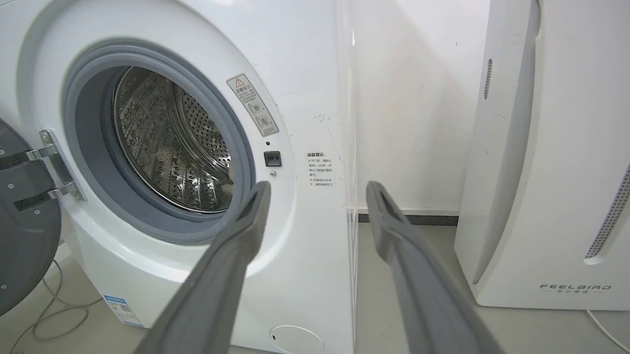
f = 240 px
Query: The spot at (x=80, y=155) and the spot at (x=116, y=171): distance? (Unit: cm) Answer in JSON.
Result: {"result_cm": 7.1}
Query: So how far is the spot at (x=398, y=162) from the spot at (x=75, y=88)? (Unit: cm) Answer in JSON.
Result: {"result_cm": 81.5}
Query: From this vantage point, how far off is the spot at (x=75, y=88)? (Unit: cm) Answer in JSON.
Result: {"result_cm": 34.4}
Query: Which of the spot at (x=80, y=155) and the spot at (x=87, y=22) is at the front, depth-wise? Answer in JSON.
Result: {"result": "spot at (x=87, y=22)"}
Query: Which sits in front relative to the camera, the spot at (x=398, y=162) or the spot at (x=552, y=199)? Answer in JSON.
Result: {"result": "spot at (x=552, y=199)"}
